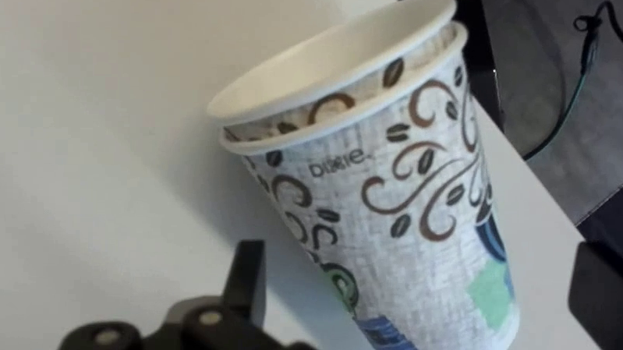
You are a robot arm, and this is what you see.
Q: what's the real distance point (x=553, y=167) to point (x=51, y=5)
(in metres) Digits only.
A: 1.063
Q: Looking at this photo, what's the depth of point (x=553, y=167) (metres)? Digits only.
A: 1.117
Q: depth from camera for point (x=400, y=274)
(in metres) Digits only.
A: 0.186
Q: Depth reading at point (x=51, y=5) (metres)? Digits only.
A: 0.221
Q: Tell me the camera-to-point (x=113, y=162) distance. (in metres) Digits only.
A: 0.234
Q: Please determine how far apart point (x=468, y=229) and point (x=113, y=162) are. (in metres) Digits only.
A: 0.142
